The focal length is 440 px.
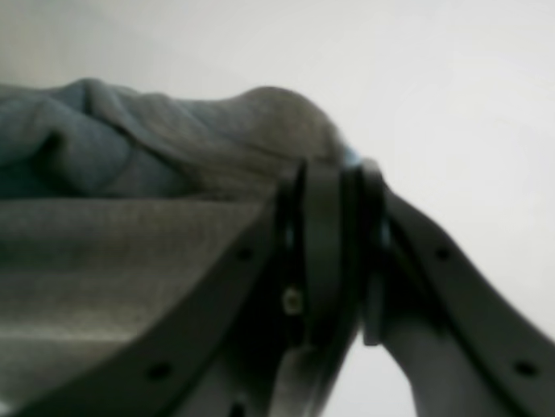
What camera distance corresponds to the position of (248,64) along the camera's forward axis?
18.60 inches

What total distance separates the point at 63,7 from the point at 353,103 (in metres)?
0.297

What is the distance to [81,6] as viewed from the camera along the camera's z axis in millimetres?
456

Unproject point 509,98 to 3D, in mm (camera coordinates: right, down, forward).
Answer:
(243, -115, 432)

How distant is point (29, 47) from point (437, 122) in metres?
0.431

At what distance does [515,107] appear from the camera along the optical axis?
436 millimetres

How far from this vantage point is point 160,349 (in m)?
0.065

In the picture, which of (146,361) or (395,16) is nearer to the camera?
(146,361)

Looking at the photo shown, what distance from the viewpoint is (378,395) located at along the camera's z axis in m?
0.546

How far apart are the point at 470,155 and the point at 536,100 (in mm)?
88

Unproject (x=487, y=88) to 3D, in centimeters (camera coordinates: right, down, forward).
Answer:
(21.8, -12.5, 43.1)

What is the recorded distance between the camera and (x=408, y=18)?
0.412 m

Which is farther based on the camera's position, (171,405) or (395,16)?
(395,16)

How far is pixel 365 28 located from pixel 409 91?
80mm

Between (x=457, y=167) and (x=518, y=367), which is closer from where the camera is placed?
(x=518, y=367)

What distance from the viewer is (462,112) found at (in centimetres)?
45.3

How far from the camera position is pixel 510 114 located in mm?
440

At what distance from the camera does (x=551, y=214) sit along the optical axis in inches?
19.35

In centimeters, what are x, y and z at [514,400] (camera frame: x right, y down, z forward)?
(2.9, 2.3, 4.9)

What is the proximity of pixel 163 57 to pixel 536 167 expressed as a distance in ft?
1.382
